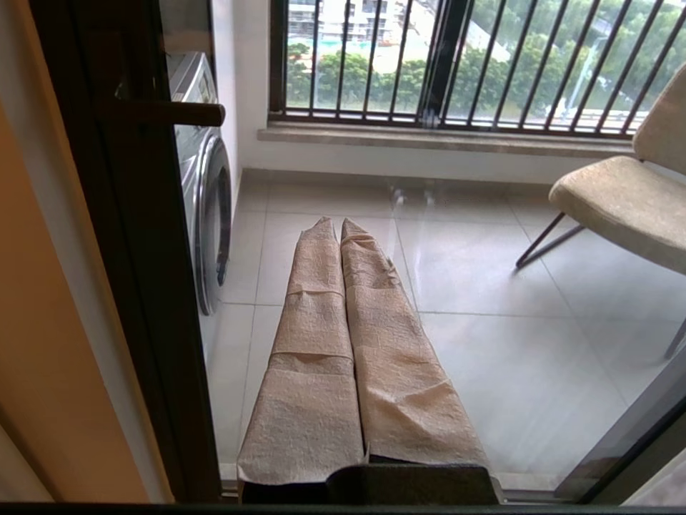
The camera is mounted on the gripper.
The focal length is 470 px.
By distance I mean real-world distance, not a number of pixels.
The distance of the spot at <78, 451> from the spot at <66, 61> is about 0.600 metres.
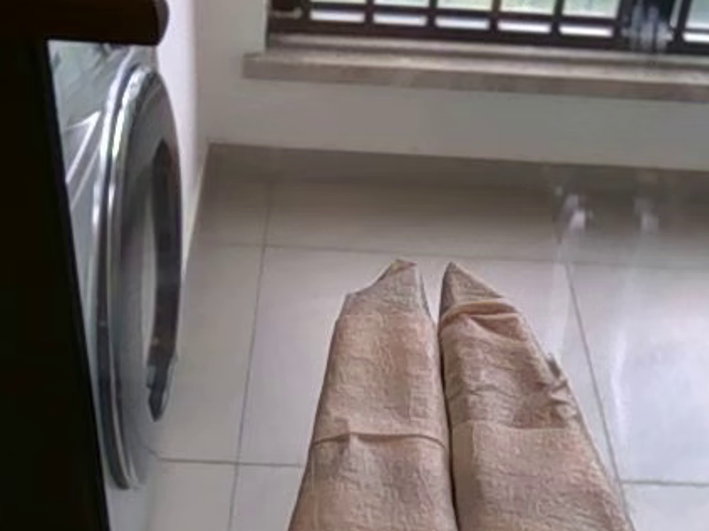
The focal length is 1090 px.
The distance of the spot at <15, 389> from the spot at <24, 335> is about 0.041 metres.
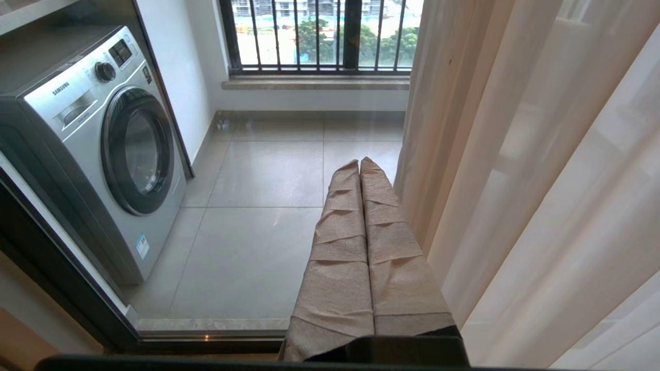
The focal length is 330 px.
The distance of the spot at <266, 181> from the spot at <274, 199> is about 0.143 metres.
